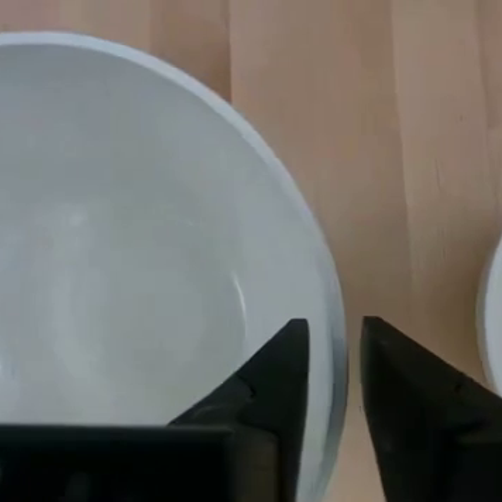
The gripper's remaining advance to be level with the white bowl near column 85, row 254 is 6.4 centimeters.
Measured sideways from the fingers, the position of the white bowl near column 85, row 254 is 8.9 centimeters to the left.
